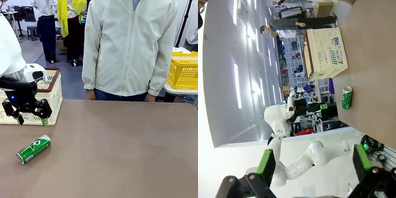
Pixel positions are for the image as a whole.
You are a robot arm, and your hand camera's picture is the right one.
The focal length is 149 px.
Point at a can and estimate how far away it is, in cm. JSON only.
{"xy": [347, 98], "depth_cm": 79.9}
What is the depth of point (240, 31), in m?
3.299
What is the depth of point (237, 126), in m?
2.713
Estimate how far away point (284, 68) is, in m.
5.694
